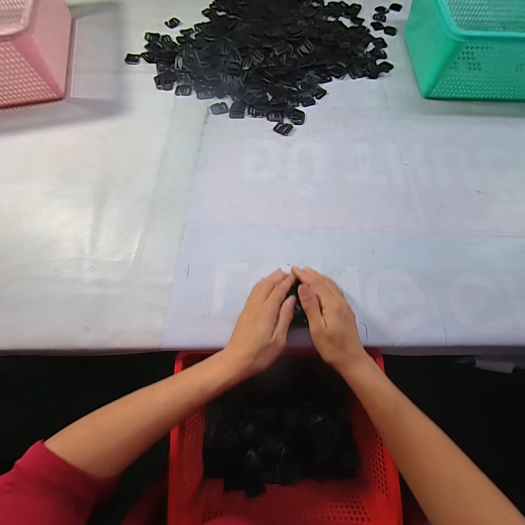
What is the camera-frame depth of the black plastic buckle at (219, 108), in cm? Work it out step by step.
Opposite edges: (209, 108), (228, 108)
Actual span parallel to the image plane ≈ 4.0 cm
Span in pixels = 228 - 209 = 19 px
Focal length ≈ 240 px
Depth = focal length * actual span / span in pixels = 240 * 4.0 / 19 = 50.5 cm
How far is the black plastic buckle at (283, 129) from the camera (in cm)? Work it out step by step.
Opposite edges: (275, 124), (291, 132)
Actual span parallel to the image plane ≈ 3.4 cm
Span in pixels = sqrt((291 - 275)^2 + (132 - 124)^2) = 18 px
Depth = focal length * actual span / span in pixels = 240 * 3.4 / 18 = 45.3 cm
